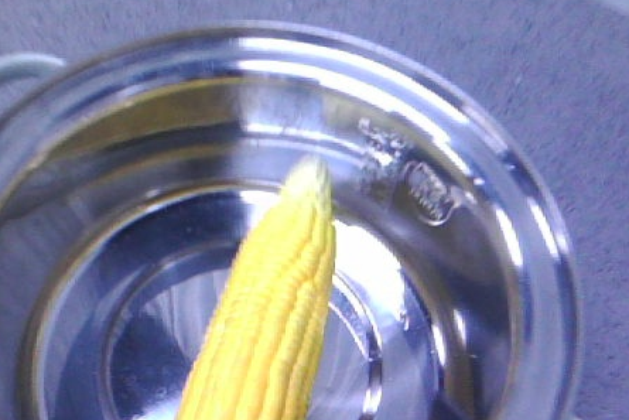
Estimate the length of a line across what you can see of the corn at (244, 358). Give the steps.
Real span ≈ 4.7 cm
Edges: (202, 348), (313, 376)
Span in the image = √((313 - 202)² + (376 - 348)²) = 114 px
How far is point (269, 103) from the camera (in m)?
0.31
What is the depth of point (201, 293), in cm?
34.5
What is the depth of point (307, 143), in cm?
32.2
